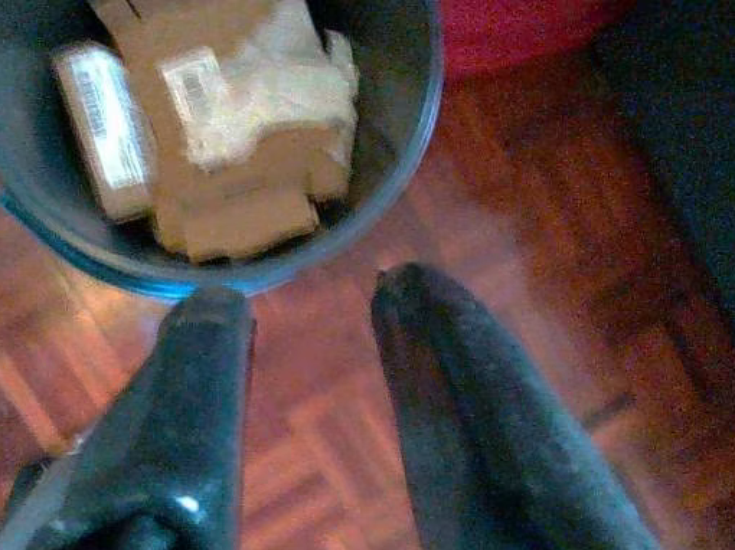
Q1. Is the breadth of the labelled white packet smaller than 8 centimetres? Return JSON.
A1. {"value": true}

Q2. Actual length of the labelled white packet, please. Give it in centimetres. Return JSON.
A2. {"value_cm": 13.6}

Q3. How far away does the labelled white packet sit from the point where this was shot in centimetres? Return JSON.
A3. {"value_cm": 43.8}

